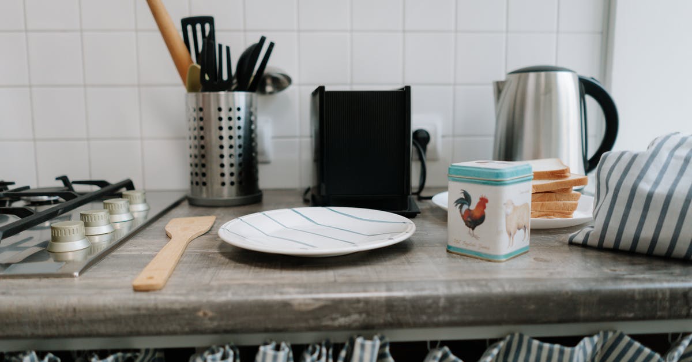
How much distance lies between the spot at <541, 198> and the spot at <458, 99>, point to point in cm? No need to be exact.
About 44 centimeters.
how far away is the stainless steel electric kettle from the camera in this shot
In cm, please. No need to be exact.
It's roughly 103 centimeters from the lens.
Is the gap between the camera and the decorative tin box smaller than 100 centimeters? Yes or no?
yes
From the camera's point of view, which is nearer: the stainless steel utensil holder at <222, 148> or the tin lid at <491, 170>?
The tin lid is closest.
